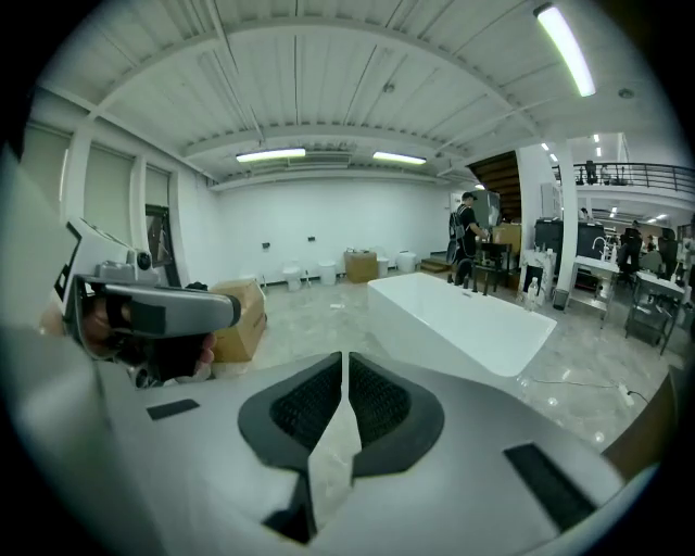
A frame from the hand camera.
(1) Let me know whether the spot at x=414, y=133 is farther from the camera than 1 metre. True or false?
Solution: True.
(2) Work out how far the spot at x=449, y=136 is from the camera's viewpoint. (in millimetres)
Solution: 2174
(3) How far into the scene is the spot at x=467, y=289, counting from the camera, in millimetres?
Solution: 1261
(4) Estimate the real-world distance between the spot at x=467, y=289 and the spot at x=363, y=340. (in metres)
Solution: 1.137
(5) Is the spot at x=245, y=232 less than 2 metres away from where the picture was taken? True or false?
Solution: False.
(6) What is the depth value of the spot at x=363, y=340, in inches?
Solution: 66.1
